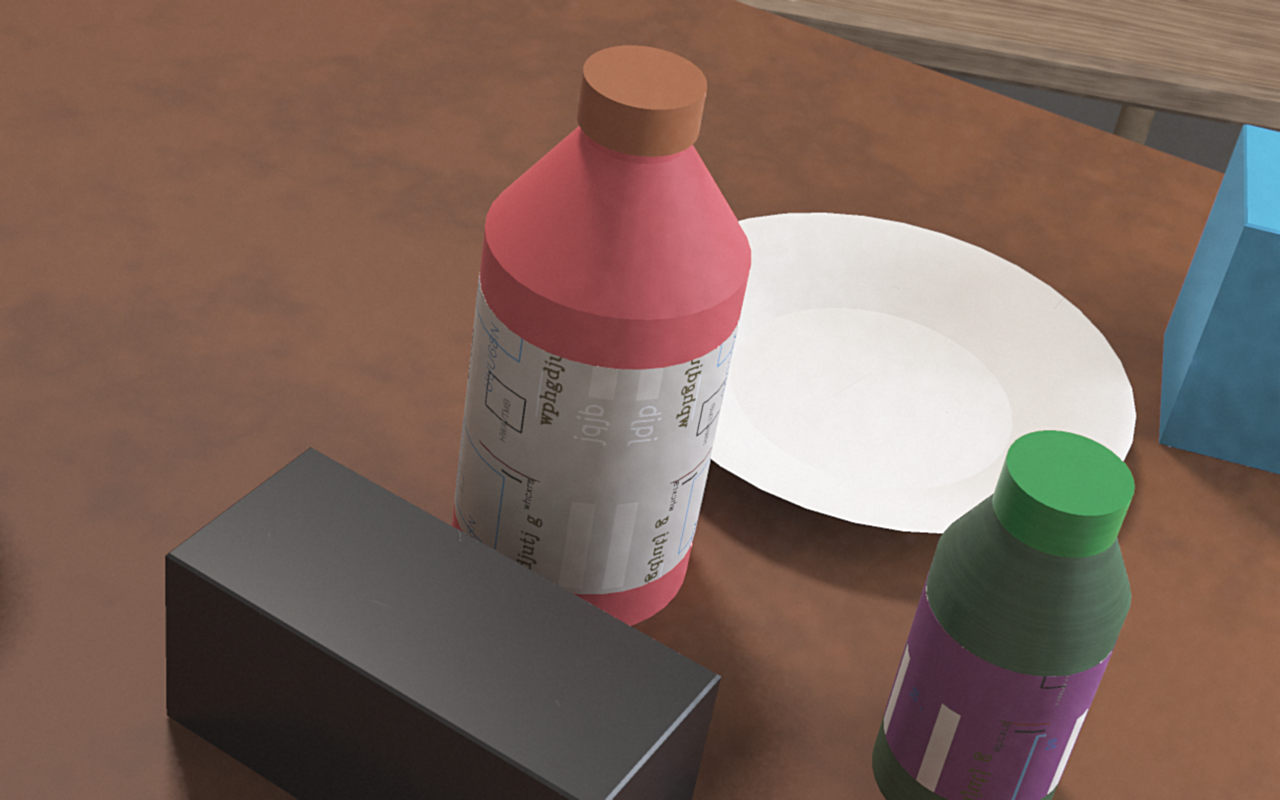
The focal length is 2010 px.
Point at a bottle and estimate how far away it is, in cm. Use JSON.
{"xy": [1011, 630], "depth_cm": 46.5}
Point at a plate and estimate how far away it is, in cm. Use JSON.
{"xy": [902, 370], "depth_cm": 65.8}
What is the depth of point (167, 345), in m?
0.621
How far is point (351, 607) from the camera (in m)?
0.465
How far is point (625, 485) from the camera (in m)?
0.517
